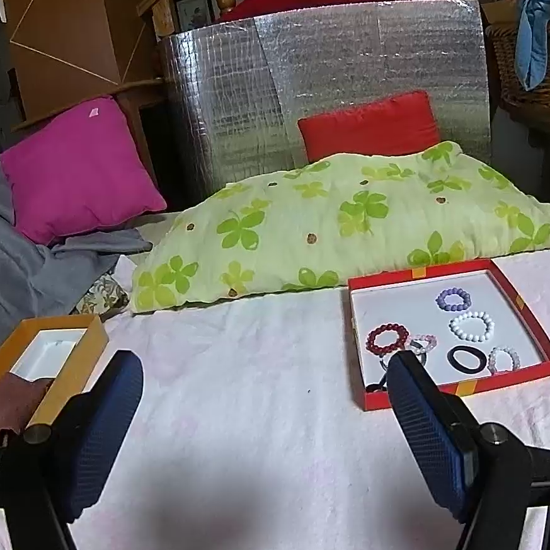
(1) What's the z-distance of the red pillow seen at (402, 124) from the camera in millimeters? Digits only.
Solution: 1056
